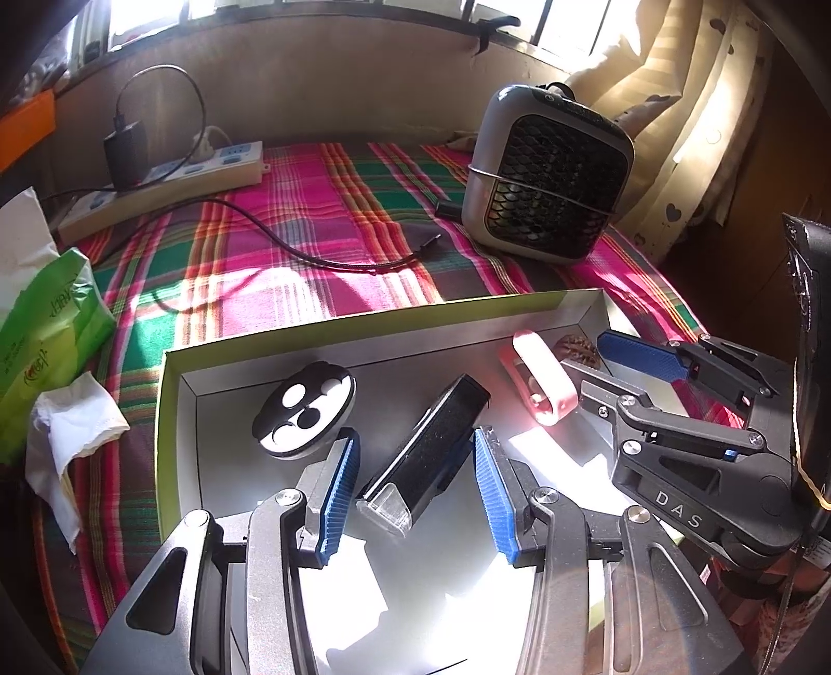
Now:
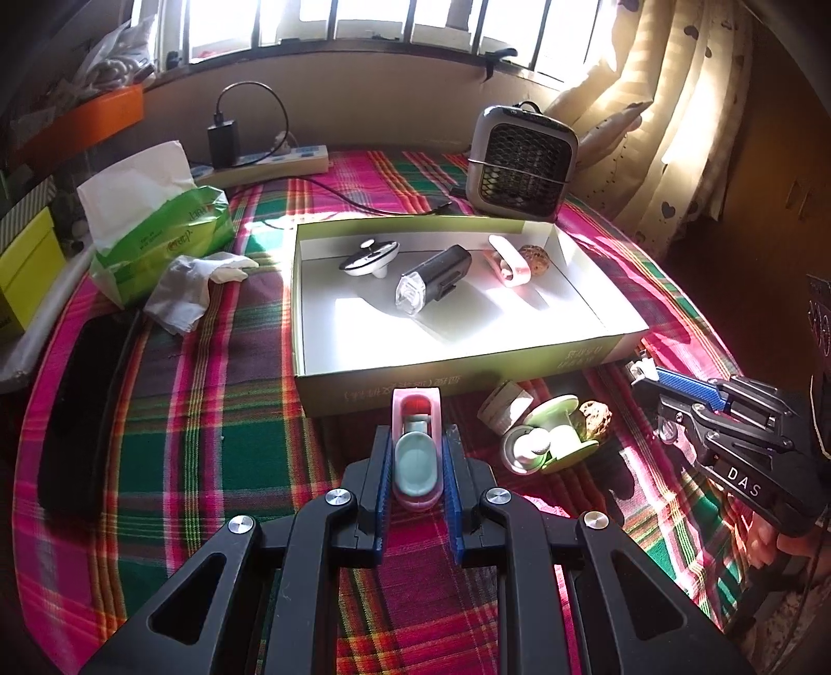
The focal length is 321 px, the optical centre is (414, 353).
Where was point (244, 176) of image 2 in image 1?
[151, 199]
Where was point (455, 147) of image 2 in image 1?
[436, 135]
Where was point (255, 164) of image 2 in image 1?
[163, 181]
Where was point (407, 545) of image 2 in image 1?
out of view
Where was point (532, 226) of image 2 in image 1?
[573, 297]
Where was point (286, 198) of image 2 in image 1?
[193, 240]
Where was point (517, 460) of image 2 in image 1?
out of view
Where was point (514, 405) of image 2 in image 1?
out of view
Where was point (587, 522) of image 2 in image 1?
on the gripper
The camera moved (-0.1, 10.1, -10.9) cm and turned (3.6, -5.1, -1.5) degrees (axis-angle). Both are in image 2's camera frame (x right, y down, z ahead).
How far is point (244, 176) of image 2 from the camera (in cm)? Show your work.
Match in image 1: (151, 199)
Lens distortion: too large to triangulate
Depth by eye ≈ 34.3 cm
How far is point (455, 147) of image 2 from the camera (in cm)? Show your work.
Match in image 1: (436, 135)
Lens distortion: too large to triangulate
Depth by eye ≈ 55.7 cm
